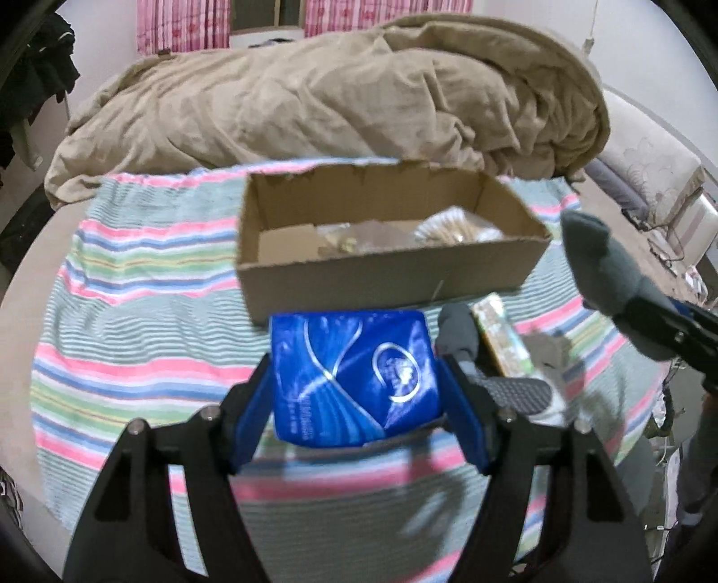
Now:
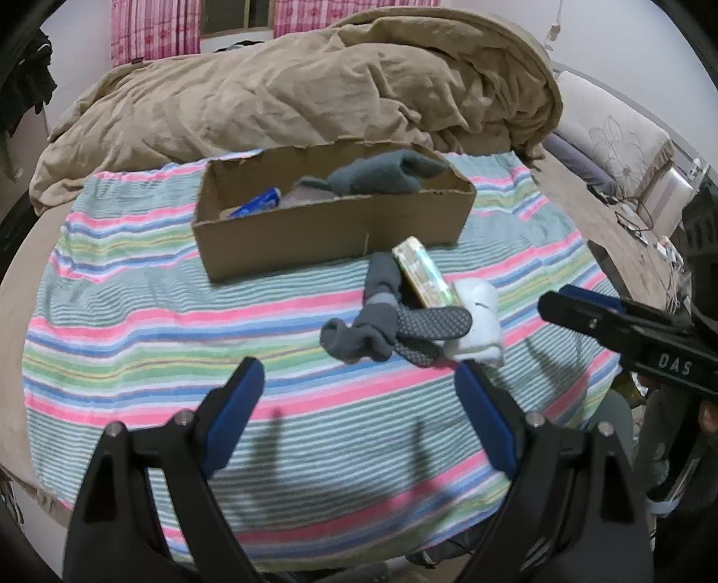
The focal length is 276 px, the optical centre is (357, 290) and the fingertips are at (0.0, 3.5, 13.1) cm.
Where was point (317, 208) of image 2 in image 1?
[393, 256]
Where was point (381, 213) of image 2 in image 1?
[457, 261]
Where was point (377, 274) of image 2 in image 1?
[458, 339]
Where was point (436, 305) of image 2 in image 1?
[515, 374]
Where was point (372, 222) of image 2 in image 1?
[446, 269]
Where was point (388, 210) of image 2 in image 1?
[466, 258]
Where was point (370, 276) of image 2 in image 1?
[447, 337]
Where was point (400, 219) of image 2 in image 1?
[475, 266]
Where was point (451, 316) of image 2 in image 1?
[532, 390]
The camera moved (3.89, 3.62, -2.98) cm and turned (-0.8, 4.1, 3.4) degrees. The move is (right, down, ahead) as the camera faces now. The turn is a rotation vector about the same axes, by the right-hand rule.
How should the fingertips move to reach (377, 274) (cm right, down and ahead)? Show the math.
Match in image 1: (458, 339)
Lens distortion: too large to triangulate
Depth ≈ 20.3 cm
Right of the camera = (x − centre x) × depth ÷ focal length = (377 − 357) × 20.3 ÷ 276 = 1.5 cm
Down from the camera = (y − centre y) × depth ÷ focal length = (274 − 290) × 20.3 ÷ 276 = -1.2 cm
Offset = (right, down, depth) − fingertips = (1.5, -1.2, 20.3) − (0.0, 3.5, 13.1) = (1.5, -4.7, 7.2) cm
Between the fingers? no
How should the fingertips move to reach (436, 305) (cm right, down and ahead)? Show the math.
Match in image 1: (515, 374)
Lens distortion: too large to triangulate
Depth ≈ 19.1 cm
Right of the camera ≈ 5.7 cm
Down from the camera ≈ 1.0 cm
Offset = (right, down, depth) − fingertips = (5.7, 1.0, 19.1) − (0.0, 3.5, 13.1) = (5.7, -2.5, 6.0) cm
Between the fingers? no
